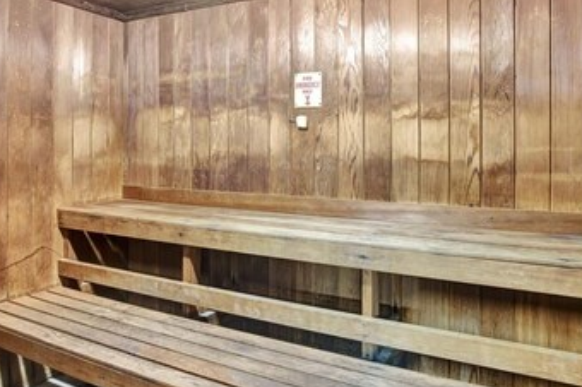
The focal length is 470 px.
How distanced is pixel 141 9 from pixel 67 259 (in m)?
1.73

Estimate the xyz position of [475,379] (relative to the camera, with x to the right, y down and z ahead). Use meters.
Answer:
(0.87, 0.87, 2.32)

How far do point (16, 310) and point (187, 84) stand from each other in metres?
1.63

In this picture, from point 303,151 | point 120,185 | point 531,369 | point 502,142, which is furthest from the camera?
point 120,185

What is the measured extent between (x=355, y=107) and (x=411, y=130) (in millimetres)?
333

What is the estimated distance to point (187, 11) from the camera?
2.97m

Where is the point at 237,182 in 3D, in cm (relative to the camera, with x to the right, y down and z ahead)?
(-34, -8, 289)

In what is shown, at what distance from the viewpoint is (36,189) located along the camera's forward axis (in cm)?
275

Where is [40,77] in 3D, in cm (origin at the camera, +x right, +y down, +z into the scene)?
(-151, -70, 270)

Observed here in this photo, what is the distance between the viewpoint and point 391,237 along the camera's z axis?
2058 millimetres

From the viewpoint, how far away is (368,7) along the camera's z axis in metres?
2.44

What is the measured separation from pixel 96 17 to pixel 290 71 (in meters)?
1.43

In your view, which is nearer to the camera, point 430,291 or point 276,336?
point 430,291

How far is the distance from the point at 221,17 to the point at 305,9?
585 mm

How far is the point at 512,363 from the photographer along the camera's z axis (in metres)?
1.73

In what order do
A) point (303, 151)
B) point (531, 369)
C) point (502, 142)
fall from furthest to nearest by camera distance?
point (303, 151), point (502, 142), point (531, 369)

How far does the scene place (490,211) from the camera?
2.23 m

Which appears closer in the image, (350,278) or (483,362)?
(483,362)

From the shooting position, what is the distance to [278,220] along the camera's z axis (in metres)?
2.53

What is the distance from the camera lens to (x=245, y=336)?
2.13 meters

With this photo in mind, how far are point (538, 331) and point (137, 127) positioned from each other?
2.65 m

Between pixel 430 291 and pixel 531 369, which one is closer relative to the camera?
pixel 531 369

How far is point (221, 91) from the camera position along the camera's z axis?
2.90 metres
